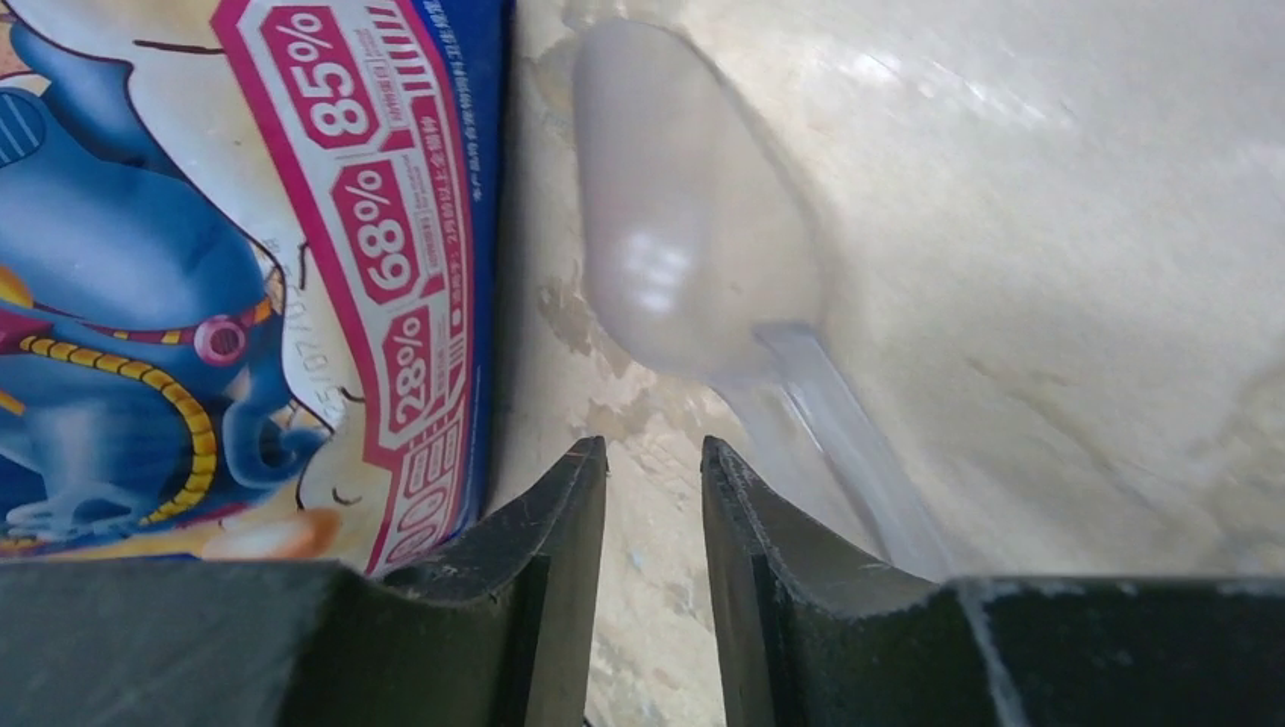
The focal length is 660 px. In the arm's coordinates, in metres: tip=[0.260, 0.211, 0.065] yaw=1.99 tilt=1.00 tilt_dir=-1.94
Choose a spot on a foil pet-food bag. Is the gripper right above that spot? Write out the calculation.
Foil pet-food bag: pixel (252, 140)
Spot straight below the gripper: (797, 441)
Gap right in the image ≈ -0.100 m
Gap up in the image ≈ 0.083 m
Image right, in the arm's axes = (cos(yaw), sin(yaw)) = (cos(1.99), sin(1.99)) = (-0.407, 0.913)
Image up, in the arm's axes = (-sin(yaw), cos(yaw)) = (-0.913, -0.407)
Move = gap right × image right + gap up × image up = -0.100 × (-0.407, 0.913) + 0.083 × (-0.913, -0.407) = (-0.035, -0.125) m
New position = tip + move = (0.260, 0.211) + (-0.035, -0.125) = (0.225, 0.086) m
Distance to move = √((-0.035)² + (-0.125)²) = 0.130 m
Lined up (within 0.02 m)? 0.130 ≥ 0.02, so no
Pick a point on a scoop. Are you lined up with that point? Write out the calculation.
Scoop: pixel (702, 258)
Spot straight below the gripper: (797, 441)
Gap right in the image ≈ -0.033 m
Gap up in the image ≈ 0.051 m
Image right, in the arm's axes = (cos(yaw), sin(yaw)) = (cos(1.99), sin(1.99)) = (-0.407, 0.913)
Image up, in the arm's axes = (-sin(yaw), cos(yaw)) = (-0.913, -0.407)
Move = gap right × image right + gap up × image up = -0.033 × (-0.407, 0.913) + 0.051 × (-0.913, -0.407) = (-0.033, -0.051) m
New position = tip + move = (0.260, 0.211) + (-0.033, -0.051) = (0.227, 0.160) m
Distance to move = √((-0.033)² + (-0.051)²) = 0.061 m
Lined up (within 0.02 m)? 0.061 ≥ 0.02, so no
